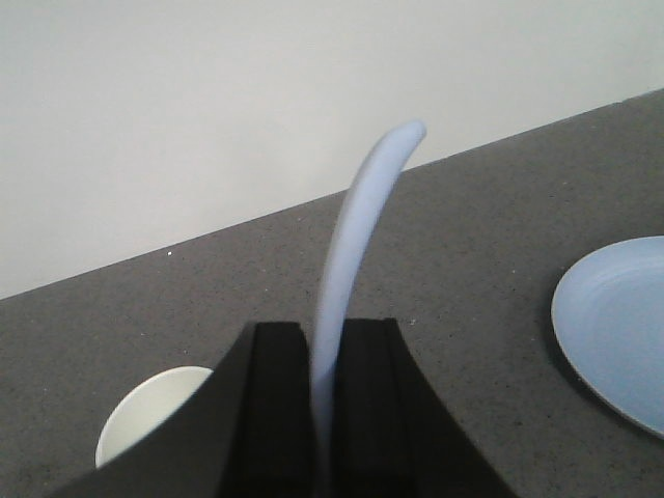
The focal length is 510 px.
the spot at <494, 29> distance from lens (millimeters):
658
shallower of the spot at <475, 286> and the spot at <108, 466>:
spot at <108, 466>
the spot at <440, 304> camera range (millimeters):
522
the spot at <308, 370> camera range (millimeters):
101
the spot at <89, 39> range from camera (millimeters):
554
